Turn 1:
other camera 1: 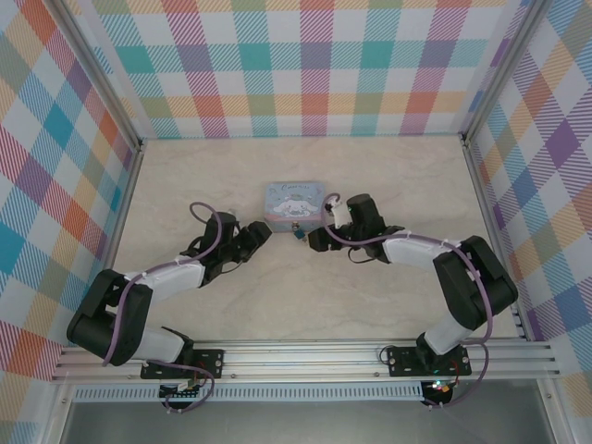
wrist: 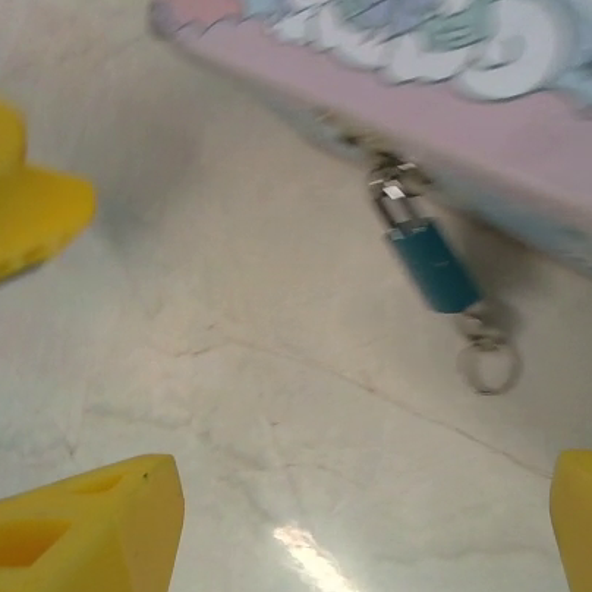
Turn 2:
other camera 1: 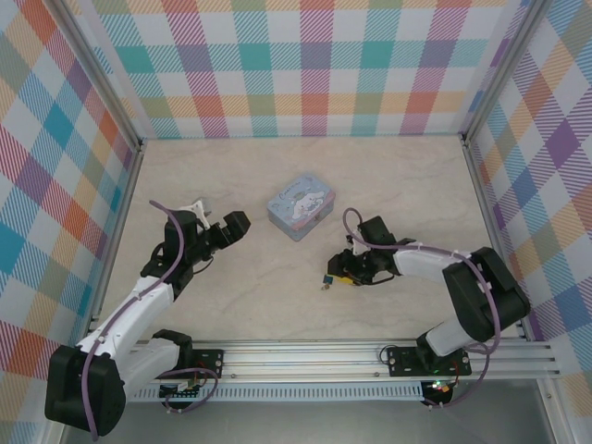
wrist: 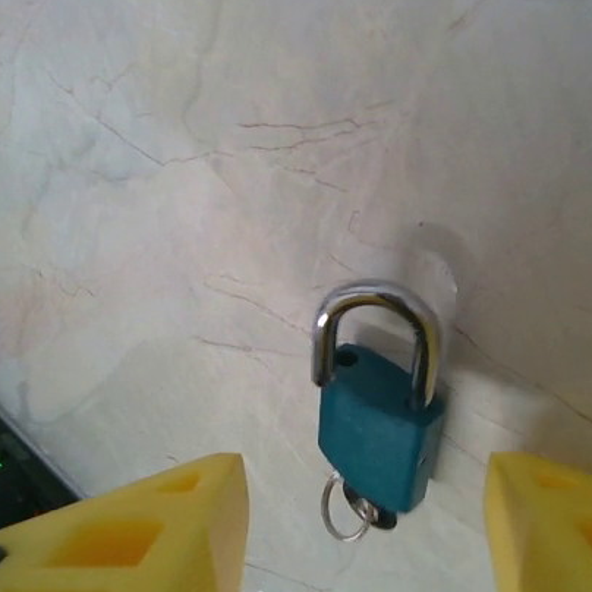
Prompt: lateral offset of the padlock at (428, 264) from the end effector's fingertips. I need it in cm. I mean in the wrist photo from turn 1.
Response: My estimate is 1.7 cm right.

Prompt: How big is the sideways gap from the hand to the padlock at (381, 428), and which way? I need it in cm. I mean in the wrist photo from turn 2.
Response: Approximately 0.3 cm right.

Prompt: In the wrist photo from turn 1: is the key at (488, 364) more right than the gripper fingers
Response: yes

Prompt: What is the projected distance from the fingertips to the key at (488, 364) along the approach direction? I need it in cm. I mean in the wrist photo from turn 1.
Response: 6.7 cm forward.

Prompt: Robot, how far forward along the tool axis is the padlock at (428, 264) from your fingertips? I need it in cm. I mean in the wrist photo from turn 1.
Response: That'd be 6.6 cm.

